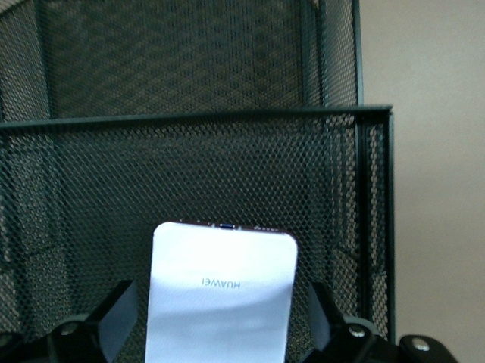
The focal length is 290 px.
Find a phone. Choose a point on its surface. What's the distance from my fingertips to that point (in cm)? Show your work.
Where the fingertips would meet: pixel (225, 289), depth ~ 16.4 cm
Phone: pixel (220, 295), depth ~ 14.7 cm
Forward = object depth - fingertip depth = 14.7 - 16.4 = -1.7 cm
Right of the fingertips ~ -0.1 cm
Down from the fingertips ~ -0.3 cm
Straight-line distance = sqrt(forward**2 + right**2 + down**2) = sqrt((-1.7)**2 + (-0.1)**2 + (-0.3)**2) = 1.7 cm
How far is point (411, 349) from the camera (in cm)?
9.4
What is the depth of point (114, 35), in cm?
26.6
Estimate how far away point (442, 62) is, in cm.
28.6
